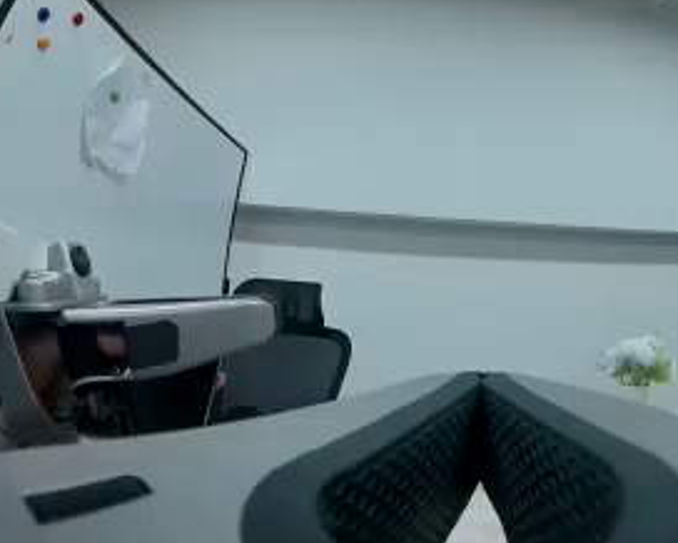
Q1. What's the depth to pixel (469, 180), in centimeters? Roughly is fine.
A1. It's 155 cm away.

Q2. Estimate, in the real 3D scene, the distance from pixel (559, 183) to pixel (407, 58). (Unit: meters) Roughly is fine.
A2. They're about 0.98 m apart.

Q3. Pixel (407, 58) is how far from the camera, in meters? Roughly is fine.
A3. 1.66 m, roughly.

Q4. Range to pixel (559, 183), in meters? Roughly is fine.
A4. Around 1.46 m.

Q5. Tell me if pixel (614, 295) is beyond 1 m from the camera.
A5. Yes

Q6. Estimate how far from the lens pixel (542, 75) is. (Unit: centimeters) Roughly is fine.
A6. 152 cm from the camera.

